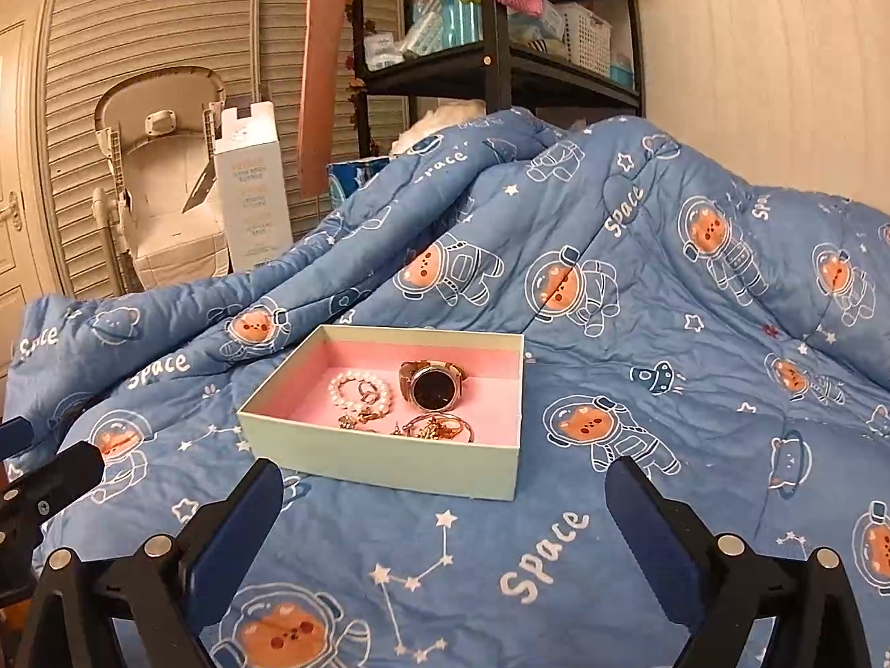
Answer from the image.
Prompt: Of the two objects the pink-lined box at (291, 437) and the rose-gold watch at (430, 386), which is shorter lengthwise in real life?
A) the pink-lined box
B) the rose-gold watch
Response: B

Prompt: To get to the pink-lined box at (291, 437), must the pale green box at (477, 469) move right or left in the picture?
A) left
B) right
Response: A

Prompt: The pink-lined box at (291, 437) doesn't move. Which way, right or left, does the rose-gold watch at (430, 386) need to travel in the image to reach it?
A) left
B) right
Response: A

